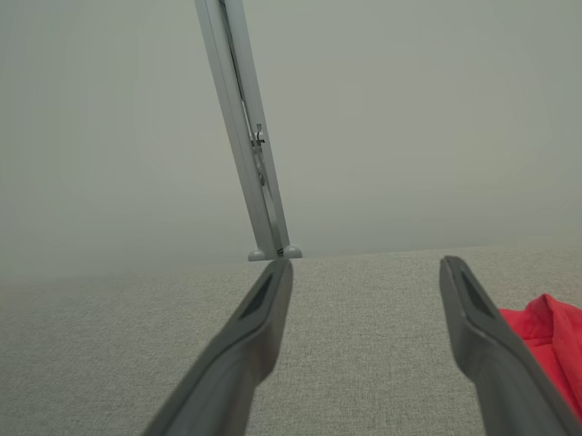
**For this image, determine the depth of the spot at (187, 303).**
Its depth is about 43.6 cm.

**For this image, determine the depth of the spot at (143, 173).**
Its depth is about 81.0 cm.

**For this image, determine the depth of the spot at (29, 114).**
Its depth is about 81.1 cm.

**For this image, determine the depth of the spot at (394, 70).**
Its depth is about 62.7 cm.

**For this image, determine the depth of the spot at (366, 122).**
Its depth is about 67.5 cm.

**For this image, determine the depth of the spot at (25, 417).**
Its depth is about 31.6 cm.

